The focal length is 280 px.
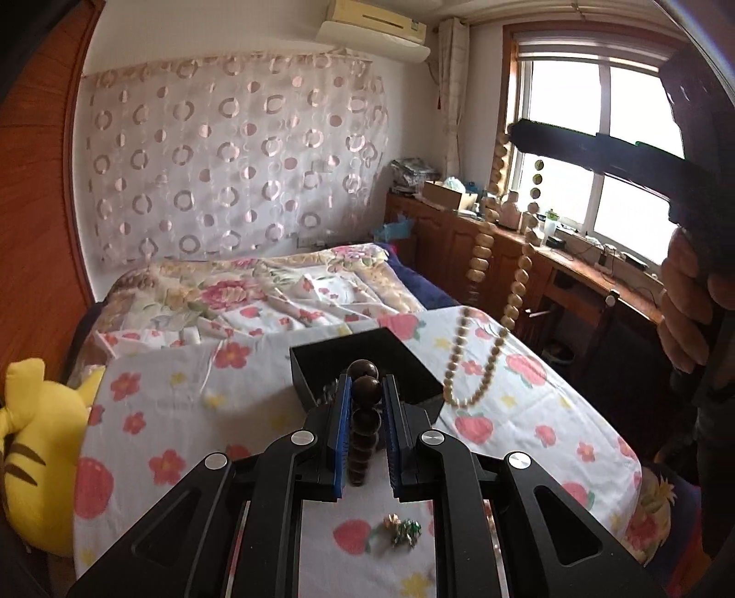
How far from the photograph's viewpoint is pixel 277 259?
52.04 inches

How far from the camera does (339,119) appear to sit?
168.9 cm

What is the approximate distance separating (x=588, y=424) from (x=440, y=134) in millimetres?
2281

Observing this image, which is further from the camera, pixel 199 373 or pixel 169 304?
pixel 169 304

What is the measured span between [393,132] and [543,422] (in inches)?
89.00

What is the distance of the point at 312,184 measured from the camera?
74.36 inches

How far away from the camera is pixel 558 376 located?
381 mm

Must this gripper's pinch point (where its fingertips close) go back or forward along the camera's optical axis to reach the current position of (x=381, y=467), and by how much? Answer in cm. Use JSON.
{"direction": "forward", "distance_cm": 11.6}

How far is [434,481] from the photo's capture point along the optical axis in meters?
0.07

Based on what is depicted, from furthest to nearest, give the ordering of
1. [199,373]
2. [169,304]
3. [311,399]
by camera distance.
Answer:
1. [169,304]
2. [199,373]
3. [311,399]

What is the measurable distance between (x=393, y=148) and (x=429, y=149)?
33.7 centimetres

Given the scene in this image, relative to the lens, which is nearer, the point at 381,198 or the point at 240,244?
the point at 240,244

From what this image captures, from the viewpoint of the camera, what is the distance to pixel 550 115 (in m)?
1.25

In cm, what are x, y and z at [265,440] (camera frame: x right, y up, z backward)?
(-10.4, -13.1, -25.5)

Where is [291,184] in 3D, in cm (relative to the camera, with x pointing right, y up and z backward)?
(-53.6, 91.7, -182.3)

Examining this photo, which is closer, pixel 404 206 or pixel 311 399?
pixel 311 399

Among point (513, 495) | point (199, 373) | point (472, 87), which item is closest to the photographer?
point (513, 495)

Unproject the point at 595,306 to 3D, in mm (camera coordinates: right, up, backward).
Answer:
(1036, 28, -973)

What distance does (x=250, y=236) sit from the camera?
1885 mm

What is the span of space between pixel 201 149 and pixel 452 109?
71.23 inches

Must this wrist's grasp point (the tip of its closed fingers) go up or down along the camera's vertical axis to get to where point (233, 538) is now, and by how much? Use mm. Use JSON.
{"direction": "down", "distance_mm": 25}

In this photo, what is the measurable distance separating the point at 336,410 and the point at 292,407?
22.9 centimetres

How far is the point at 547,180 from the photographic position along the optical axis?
1.47 m

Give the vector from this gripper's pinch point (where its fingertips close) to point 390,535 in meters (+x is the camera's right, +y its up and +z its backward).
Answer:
(0.020, -0.154, -0.055)

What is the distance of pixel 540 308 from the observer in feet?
4.04

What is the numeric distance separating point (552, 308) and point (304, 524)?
129.9 centimetres

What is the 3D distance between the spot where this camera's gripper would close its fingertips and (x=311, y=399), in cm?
13.8
